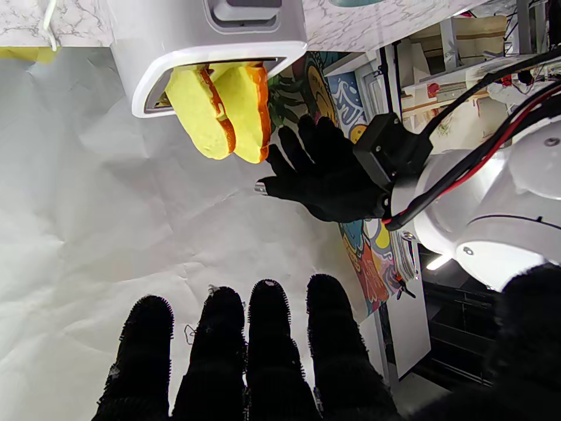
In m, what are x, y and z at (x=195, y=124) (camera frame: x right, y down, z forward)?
(-0.088, -0.088, 0.329)

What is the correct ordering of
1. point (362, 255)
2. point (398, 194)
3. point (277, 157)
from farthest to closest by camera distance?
point (362, 255)
point (277, 157)
point (398, 194)

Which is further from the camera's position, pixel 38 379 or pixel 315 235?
pixel 315 235

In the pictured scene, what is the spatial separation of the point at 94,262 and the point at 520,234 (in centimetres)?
87.7

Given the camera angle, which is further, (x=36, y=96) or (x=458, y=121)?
(x=458, y=121)

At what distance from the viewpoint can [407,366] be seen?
2.555 m

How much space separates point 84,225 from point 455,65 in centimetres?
248.6

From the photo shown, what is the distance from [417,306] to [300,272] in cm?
199.9

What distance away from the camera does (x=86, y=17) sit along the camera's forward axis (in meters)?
0.449

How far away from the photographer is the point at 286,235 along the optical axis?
1058mm

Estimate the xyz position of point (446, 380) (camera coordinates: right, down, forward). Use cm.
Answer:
(136.4, 139.4, 261.7)

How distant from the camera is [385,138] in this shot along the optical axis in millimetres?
237

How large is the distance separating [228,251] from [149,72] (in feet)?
2.449

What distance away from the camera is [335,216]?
0.336 meters

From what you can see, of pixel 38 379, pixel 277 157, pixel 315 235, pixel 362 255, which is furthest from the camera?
pixel 362 255

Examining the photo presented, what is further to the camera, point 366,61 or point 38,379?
point 366,61

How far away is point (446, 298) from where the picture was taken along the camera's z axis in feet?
11.717

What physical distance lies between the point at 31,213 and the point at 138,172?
0.269 metres

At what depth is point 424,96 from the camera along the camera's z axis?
255.7 cm

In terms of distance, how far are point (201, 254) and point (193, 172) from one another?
0.800 ft

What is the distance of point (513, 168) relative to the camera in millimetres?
185

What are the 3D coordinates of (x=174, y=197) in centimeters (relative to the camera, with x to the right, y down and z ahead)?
(-30.6, -3.6, 91.3)

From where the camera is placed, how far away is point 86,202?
80.8 centimetres
